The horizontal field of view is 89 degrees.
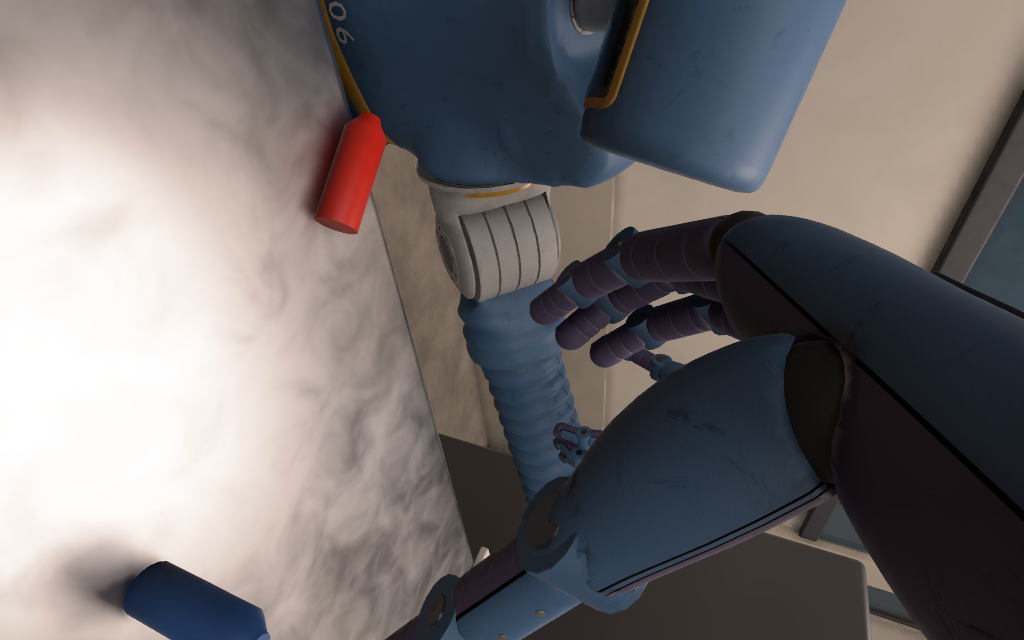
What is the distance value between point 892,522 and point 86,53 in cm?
33.0

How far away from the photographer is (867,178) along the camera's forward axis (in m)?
1.53

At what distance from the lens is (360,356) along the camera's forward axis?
46.9cm

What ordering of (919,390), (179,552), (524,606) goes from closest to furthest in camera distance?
(919,390)
(524,606)
(179,552)

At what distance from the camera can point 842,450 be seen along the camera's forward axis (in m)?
0.07

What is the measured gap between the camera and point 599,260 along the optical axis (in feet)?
0.62

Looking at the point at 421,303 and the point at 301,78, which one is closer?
the point at 301,78

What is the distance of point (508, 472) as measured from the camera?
1504 millimetres

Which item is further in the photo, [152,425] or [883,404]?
[152,425]

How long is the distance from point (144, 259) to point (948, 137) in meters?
1.82

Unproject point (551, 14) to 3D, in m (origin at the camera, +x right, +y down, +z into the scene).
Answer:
(0.029, -0.224, 0.383)

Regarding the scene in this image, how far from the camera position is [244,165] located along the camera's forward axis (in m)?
0.32

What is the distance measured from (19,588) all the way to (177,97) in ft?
0.84

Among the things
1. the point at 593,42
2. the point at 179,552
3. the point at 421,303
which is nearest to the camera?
the point at 179,552

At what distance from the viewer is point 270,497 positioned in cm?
39.8

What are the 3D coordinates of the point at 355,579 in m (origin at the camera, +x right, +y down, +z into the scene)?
(-0.160, 0.264, 0.532)

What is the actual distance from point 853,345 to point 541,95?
376 mm

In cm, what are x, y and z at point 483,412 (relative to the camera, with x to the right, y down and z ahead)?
(-16.3, 52.8, 298.1)

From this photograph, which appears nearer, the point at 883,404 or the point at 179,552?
the point at 883,404

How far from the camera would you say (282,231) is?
0.36m

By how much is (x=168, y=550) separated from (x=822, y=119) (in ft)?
5.73

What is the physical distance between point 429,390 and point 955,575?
234.9 centimetres

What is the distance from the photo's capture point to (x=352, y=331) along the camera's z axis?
452 millimetres
